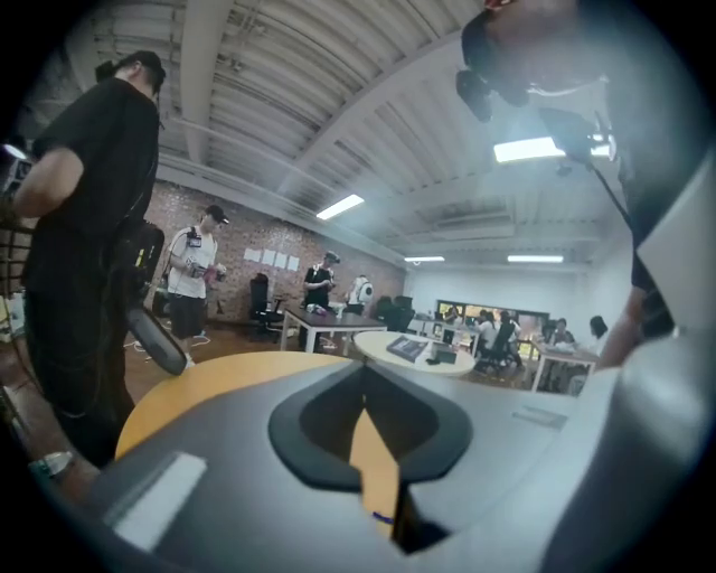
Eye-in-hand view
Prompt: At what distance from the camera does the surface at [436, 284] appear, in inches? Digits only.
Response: 206.9

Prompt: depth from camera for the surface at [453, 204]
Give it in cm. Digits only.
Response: 252.0

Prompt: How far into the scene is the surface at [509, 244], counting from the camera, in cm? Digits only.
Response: 324.4

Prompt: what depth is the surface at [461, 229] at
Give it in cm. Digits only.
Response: 280.5

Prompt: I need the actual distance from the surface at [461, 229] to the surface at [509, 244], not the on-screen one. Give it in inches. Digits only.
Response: 72.0

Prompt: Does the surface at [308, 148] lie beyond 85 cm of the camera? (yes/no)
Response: yes

